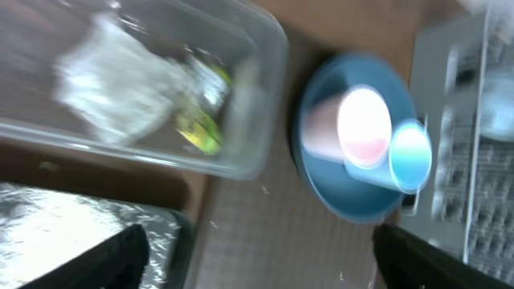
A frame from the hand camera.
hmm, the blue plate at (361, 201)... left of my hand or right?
right
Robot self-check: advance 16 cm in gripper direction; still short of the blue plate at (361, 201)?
Yes
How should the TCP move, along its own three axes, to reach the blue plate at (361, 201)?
13.7 cm to the right, then 14.7 cm down, then 20.6 cm forward
